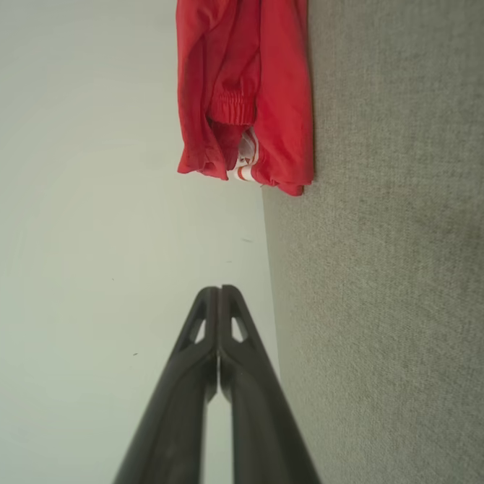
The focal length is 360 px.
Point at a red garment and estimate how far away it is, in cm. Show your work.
Position in the image: (243, 67)
Edge pixels: (178, 98), (309, 96)
Apparent size = sqrt((309 - 178)**2 + (98 - 96)**2) = 131 px
Physical size ~ 7.5 cm
Depth = focal length * physical size / apparent size = 360 * 7.5 / 131 = 20.6 cm
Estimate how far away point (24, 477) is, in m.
0.696
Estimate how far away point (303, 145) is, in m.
0.189
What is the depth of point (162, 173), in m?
0.510
